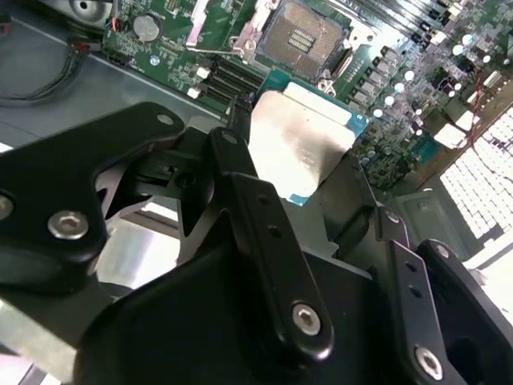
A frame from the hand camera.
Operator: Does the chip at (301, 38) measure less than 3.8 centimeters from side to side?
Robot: No.
